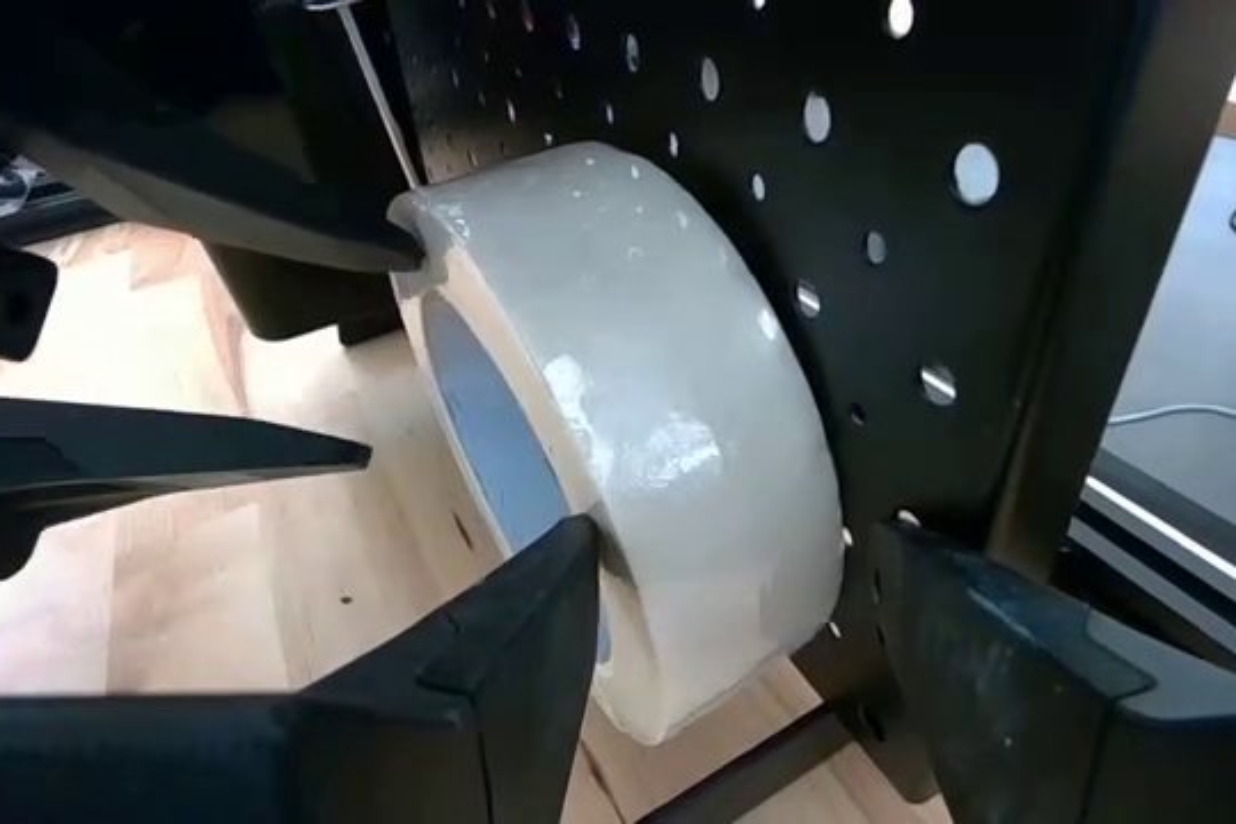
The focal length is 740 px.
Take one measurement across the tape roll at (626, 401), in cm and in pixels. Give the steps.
Actual size ~ 9.8 cm
Edge pixels: (513, 164), (750, 677)
Size in the image = sqrt((750 - 513)**2 + (677 - 164)**2) = 565 px
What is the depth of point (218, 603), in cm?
22.5
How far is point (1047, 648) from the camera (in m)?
0.07
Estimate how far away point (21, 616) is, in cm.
22.7
